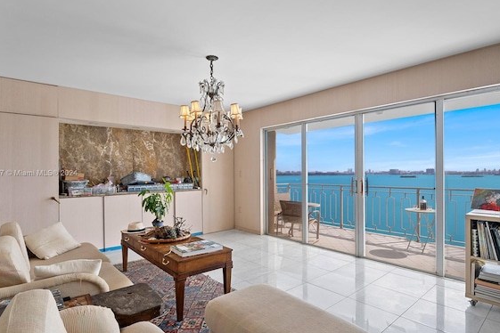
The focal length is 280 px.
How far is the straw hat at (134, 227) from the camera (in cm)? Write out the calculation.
Edges: (126, 228), (145, 227)
Physical span ≈ 23.8 cm
Span in pixels = √((145 − 126)² + (228 − 227)²) = 19 px
Depth = focal length × physical span / span in pixels = 280 × 23.8 / 19 = 350.7 cm
